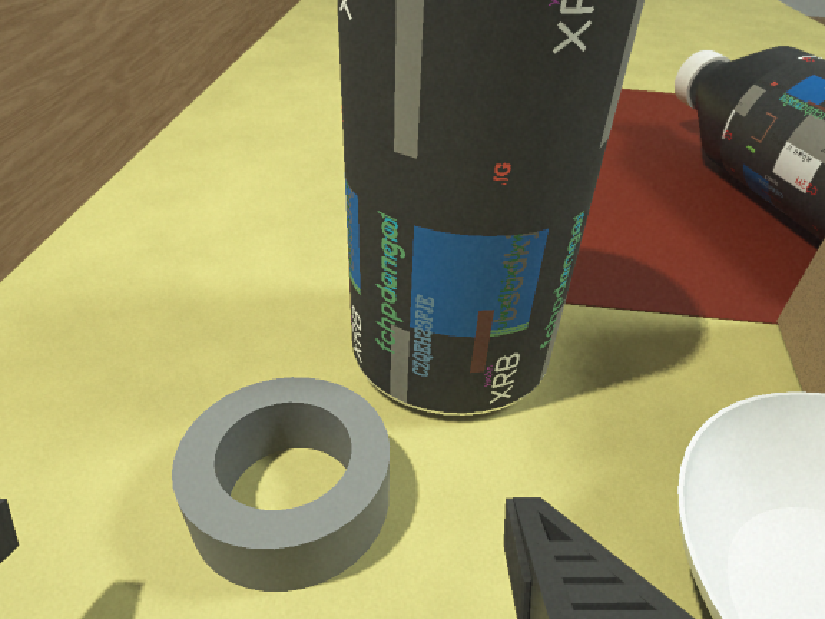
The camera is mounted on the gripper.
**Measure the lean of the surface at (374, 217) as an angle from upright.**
0°

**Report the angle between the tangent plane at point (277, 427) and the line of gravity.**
0°

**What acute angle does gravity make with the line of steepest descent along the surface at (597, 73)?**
0°

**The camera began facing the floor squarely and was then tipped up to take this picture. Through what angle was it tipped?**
52°

